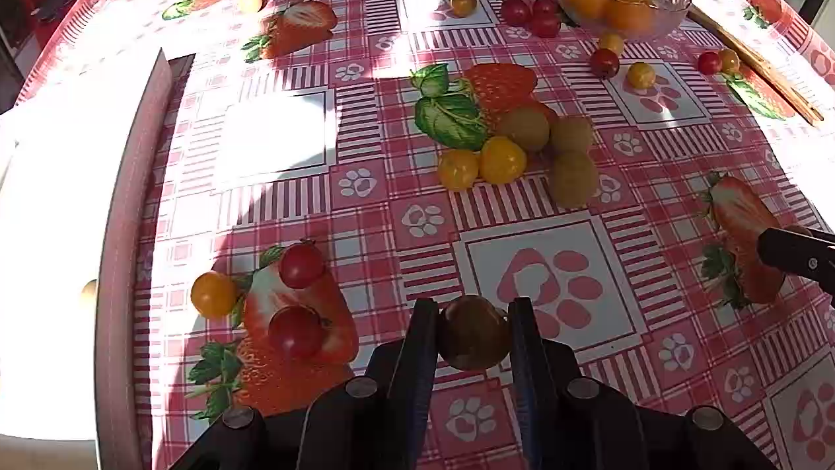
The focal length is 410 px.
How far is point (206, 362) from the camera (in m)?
0.141
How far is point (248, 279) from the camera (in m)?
0.166
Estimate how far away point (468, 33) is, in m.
0.282
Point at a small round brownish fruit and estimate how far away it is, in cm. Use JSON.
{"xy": [473, 332], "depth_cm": 10.8}
